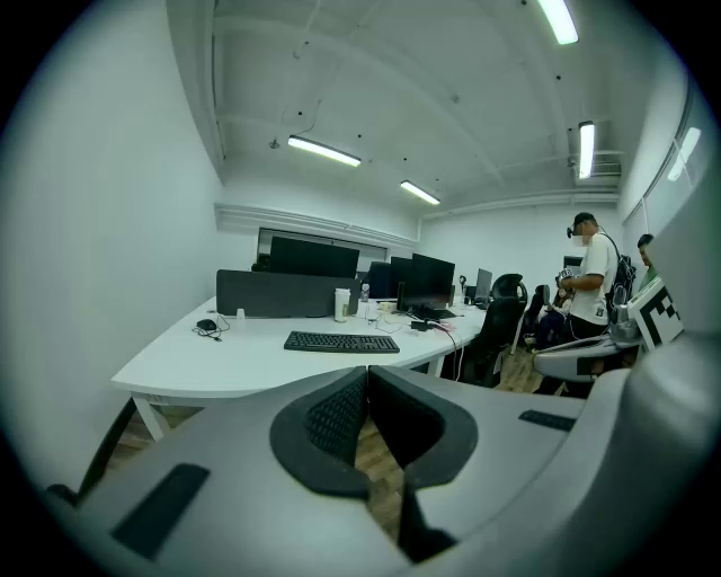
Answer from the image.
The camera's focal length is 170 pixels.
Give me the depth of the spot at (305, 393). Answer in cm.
7.0 cm

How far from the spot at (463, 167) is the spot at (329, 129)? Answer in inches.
115.6 in

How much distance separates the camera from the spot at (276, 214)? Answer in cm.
315.1 cm

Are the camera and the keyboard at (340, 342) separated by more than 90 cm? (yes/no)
No

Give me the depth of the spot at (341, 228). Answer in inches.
157.0 in

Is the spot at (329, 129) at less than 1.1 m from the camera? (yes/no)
No

